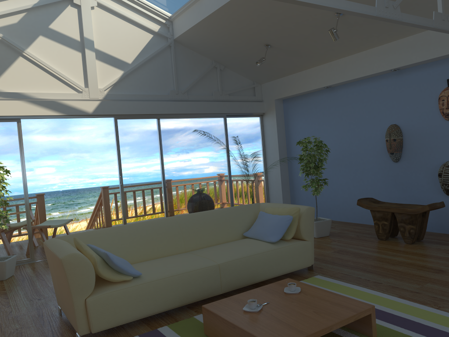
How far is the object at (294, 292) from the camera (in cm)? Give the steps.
Opposite edges: (283, 290), (300, 290)
Actual size ≈ 12.4 cm
Apparent size = 300 - 283 = 17 px
Focal length ≈ 390 px
Depth = focal length * actual size / apparent size = 390 * 12.4 / 17 = 284.5 cm
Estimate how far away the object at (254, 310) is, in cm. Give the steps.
Opposite edges: (242, 308), (262, 308)
Actual size ≈ 12.8 cm
Apparent size = 262 - 242 = 20 px
Depth = focal length * actual size / apparent size = 390 * 12.8 / 20 = 249.6 cm
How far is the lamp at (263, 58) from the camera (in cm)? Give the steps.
Opposite edges: (269, 44), (257, 66)
Actual size ≈ 37.9 cm
Apparent size = sqrt((269 - 257)^2 + (66 - 44)^2) = 25 px
Depth = focal length * actual size / apparent size = 390 * 37.9 / 25 = 591.2 cm
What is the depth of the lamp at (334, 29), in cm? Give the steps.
Opposite edges: (337, 12), (333, 41)
Actual size ≈ 35.8 cm
Apparent size = sqrt((337 - 333)^2 + (41 - 12)^2) = 29 px
Depth = focal length * actual size / apparent size = 390 * 35.8 / 29 = 481.4 cm
